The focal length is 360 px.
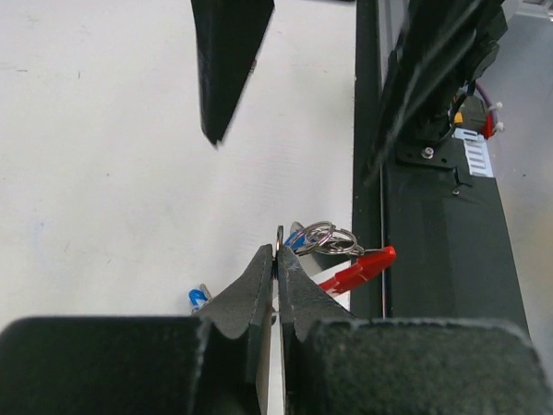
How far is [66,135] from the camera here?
0.398 m

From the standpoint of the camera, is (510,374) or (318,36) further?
(318,36)

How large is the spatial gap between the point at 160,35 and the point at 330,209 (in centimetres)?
34.0

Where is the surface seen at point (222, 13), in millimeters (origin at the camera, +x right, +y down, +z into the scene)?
(-18, -66, 123)

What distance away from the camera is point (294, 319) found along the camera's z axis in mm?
76

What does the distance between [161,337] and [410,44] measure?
10.7 centimetres

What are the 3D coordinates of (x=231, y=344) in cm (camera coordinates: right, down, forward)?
(-0.5, 1.7, 4.3)

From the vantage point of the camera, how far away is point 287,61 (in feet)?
1.612

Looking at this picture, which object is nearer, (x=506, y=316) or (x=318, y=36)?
(x=506, y=316)

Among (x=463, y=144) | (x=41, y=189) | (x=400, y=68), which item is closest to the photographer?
(x=400, y=68)

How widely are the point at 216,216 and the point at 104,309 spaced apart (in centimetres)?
12.9

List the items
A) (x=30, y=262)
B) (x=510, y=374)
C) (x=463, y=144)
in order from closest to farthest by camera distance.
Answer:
(x=510, y=374), (x=30, y=262), (x=463, y=144)

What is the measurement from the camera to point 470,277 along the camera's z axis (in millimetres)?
351

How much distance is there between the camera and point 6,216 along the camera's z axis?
344mm

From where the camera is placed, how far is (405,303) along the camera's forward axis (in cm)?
33.4

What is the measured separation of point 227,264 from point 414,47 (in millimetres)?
268

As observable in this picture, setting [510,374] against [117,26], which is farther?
[117,26]

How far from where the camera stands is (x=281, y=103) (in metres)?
0.452

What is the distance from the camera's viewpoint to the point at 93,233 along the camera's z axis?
13.51 inches

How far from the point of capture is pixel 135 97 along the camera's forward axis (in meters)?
0.434

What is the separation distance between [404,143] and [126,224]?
12.54 inches

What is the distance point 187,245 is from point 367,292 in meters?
0.177

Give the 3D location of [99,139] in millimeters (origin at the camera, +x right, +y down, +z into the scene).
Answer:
(-196, -75, 399)
